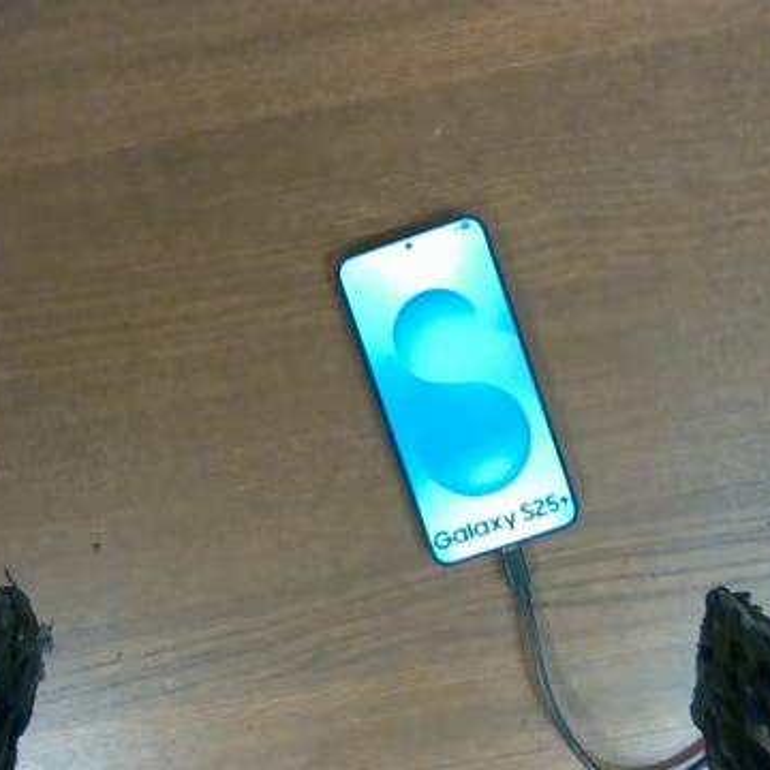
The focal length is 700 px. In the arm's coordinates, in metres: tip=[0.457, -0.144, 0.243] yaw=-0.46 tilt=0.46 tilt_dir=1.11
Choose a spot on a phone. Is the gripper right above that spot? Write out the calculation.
Phone: at (426, 298)
Spot straight below the gripper: (381, 455)
Gap right in the image ≈ 0.021 m
Gap up in the image ≈ 0.077 m
Image right, in the arm's axes = (cos(yaw), sin(yaw)) = (cos(-0.46), sin(-0.46)) = (0.896, -0.444)
Image up, in the arm's axes = (-sin(yaw), cos(yaw)) = (0.444, 0.896)
Move = gap right * image right + gap up * image up = 0.021 * (0.896, -0.444) + 0.077 * (0.444, 0.896) = (0.053, 0.060) m
Target = tip + move = (0.457, -0.144) + (0.053, 0.060) = (0.510, -0.084) m
Distance to move = sqrt(0.053^2 + 0.060^2) = 0.080 m
Lined up (within 0.02 m)? 0.080 >= 0.02, so no
